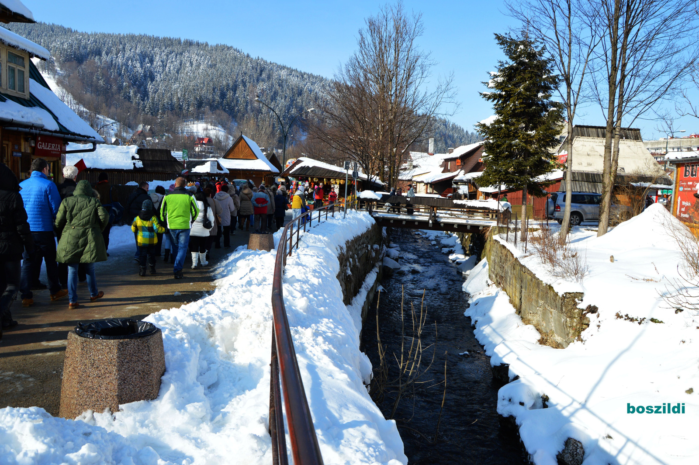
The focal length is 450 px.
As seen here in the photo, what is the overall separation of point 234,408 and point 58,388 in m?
1.64

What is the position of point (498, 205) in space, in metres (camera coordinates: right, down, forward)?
(8.11, -1.49, 24.73)

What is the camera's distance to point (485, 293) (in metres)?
17.8

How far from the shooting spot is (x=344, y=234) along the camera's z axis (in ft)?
46.1

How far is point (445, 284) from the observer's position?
2097 centimetres

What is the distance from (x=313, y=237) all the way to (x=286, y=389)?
9.70 metres

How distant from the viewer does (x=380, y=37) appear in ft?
107

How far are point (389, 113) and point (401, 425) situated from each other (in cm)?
2636

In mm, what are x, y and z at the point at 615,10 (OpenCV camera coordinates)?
(9401, -7828, 16016)

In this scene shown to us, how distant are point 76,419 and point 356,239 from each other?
1273 centimetres

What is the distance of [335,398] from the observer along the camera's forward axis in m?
3.93

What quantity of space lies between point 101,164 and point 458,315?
24.5m

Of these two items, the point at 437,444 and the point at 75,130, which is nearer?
the point at 437,444

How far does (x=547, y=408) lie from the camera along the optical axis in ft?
27.4

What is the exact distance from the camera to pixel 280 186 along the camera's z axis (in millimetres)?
16750

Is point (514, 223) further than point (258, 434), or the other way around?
point (514, 223)

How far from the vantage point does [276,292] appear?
3.24 m

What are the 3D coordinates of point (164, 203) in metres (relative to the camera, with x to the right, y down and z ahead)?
(-3.41, -0.53, 8.35)

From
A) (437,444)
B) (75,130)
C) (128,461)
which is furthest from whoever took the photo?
(75,130)

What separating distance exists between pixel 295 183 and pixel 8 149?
22.2 meters

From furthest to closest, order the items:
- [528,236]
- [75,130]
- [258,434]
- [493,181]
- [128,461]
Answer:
1. [493,181]
2. [528,236]
3. [75,130]
4. [258,434]
5. [128,461]

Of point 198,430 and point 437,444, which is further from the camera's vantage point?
point 437,444

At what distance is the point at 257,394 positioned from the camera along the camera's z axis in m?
3.70
